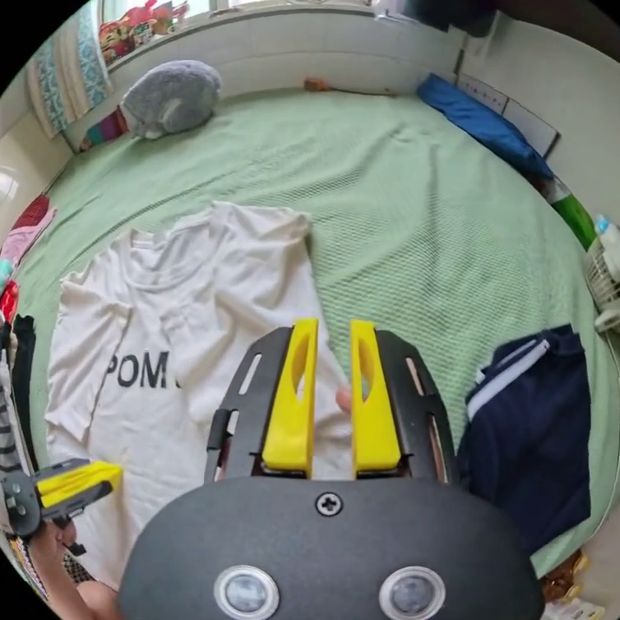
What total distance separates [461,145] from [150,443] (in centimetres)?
99.0

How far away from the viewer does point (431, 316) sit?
0.262 m

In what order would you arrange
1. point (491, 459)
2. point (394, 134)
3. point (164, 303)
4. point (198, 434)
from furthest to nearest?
point (394, 134)
point (164, 303)
point (198, 434)
point (491, 459)

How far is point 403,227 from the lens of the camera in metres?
0.330

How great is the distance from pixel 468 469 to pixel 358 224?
0.356 meters

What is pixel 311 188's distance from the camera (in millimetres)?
387

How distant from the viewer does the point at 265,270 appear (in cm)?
30.9

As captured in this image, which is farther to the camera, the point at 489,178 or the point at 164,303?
the point at 489,178

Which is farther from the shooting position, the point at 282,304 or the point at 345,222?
the point at 345,222

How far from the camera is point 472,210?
0.362 metres

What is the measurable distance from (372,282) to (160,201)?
50.1 centimetres

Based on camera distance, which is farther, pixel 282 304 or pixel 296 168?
pixel 296 168

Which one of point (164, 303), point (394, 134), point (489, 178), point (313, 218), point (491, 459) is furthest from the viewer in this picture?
point (394, 134)

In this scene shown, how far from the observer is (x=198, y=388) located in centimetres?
24.4

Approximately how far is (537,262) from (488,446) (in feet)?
1.223

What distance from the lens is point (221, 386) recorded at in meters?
0.242

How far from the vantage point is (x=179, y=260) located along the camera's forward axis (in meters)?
0.330

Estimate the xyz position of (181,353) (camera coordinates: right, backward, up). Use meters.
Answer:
(-0.165, -0.266, -0.052)

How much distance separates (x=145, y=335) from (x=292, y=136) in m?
0.584

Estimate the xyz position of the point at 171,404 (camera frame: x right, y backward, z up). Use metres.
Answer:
(-0.171, -0.238, -0.108)

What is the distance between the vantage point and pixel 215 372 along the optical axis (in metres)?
0.251

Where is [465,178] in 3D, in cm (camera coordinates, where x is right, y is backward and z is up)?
(35.2, -41.5, 32.3)

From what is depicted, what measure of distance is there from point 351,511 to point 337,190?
0.444 m
